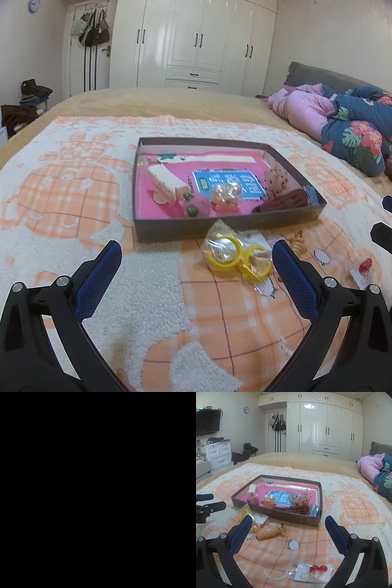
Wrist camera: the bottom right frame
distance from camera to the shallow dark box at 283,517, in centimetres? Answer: 24.5 centimetres
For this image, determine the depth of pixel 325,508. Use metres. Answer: 0.306 metres
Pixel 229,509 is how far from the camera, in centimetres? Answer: 26.1 centimetres
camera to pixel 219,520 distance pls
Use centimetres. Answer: 20.7 centimetres
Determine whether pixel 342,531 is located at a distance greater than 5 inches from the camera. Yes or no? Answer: no
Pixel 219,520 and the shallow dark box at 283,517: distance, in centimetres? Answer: 20.5 centimetres
